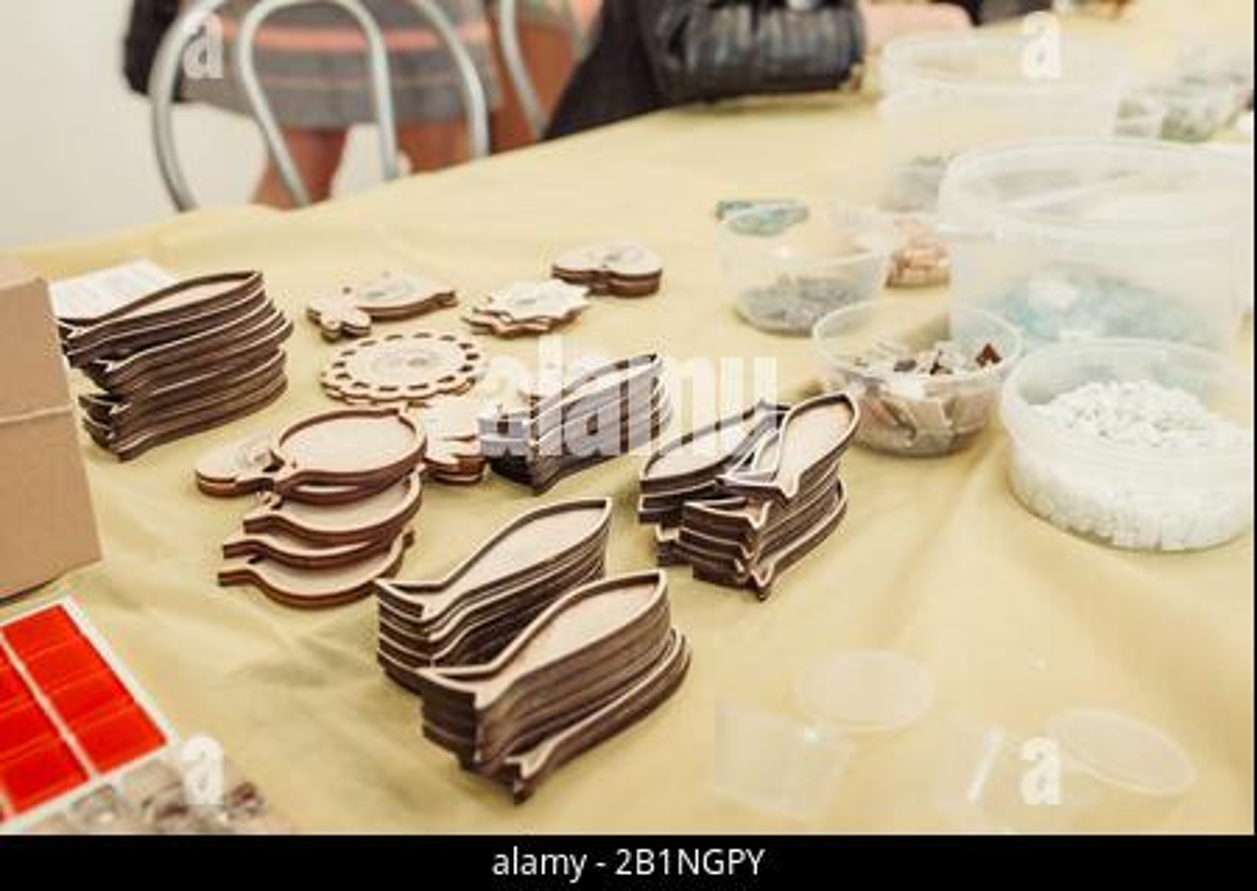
Is the wooden round disc seen at (403,367) or the plastic container seen at (984,101) the larger object? Answer in a sentence.

Size-wise, of the plastic container seen at (984,101) and the wooden round disc seen at (403,367), the bigger one is the plastic container.

What would a ruler say the plastic lid seen at (1124,752) is, lengthwise in millimetres? Answer in a sentence.

Judging from the image, the plastic lid seen at (1124,752) is about 73 mm long.

Quick one: is the clear plastic cup seen at (777,763) under 100 mm wide? True or false?

true

Give the 3D distance separating the stack of wooden cutouts seen at (560,682) and the wooden craft cutout seen at (557,638). Answer in millimetres. Answer in a sentence.

The wooden craft cutout seen at (557,638) lies at a distance from the stack of wooden cutouts seen at (560,682) of about 29 mm.

Tell which is farther away: the plastic container seen at (984,101) or the stack of wooden cutouts seen at (560,682). Answer in a sentence.

In this photo, of the plastic container seen at (984,101) and the stack of wooden cutouts seen at (560,682), the more distant one is the plastic container.

